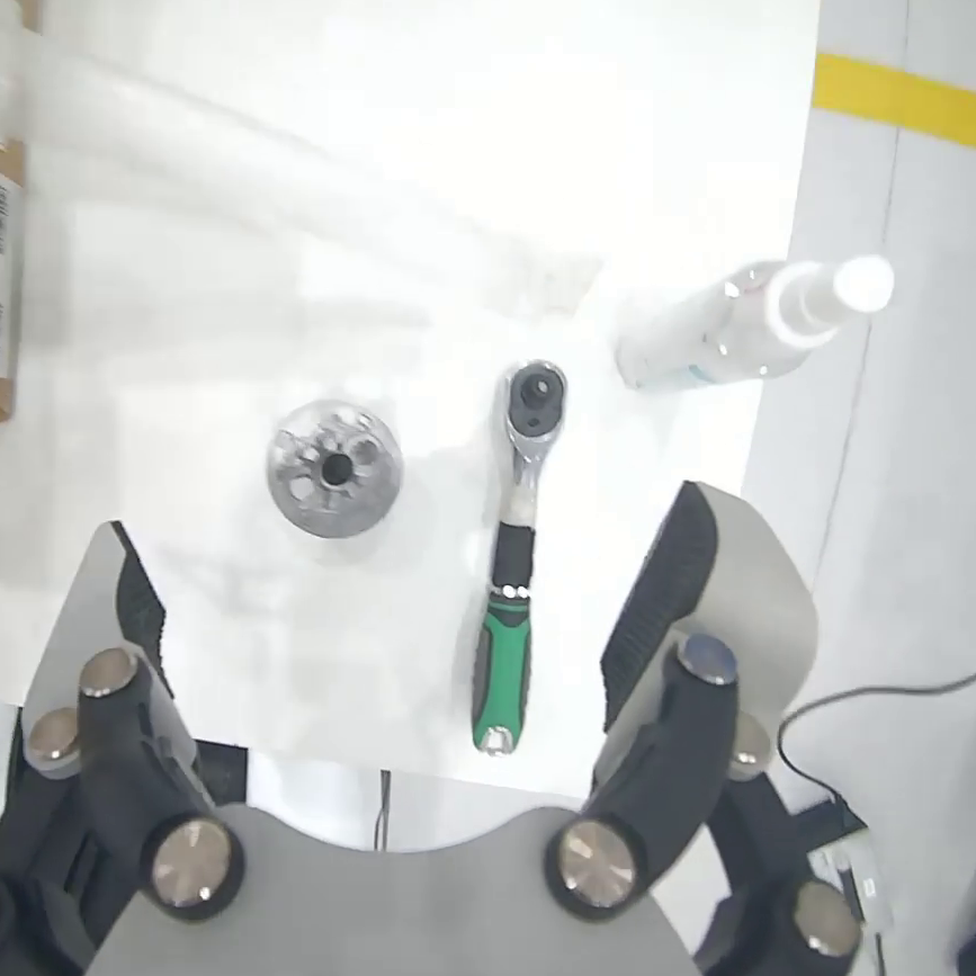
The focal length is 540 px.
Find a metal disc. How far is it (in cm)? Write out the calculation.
Position in the image: (304, 488)
Edges: (334, 400), (334, 538)
Size in pixels = 538 - 400 = 138 px
Actual size: about 5.9 cm
Distance = focal length * actual size / size in pixels = 540 * 5.9 / 138 = 23.1 cm
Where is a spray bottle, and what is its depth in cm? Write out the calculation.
Position in the image: (707, 337)
Edges: (735, 271), (777, 376)
Size in pixels = sqrt((777 - 735)^2 + (376 - 271)^2) = 113 px
Actual size: about 3.7 cm
Distance = focal length * actual size / size in pixels = 540 * 3.7 / 113 = 17.7 cm
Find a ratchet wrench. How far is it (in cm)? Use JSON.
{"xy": [500, 662], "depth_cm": 27.8}
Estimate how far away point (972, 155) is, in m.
0.775
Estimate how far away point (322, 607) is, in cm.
29.7
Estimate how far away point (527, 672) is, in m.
0.280
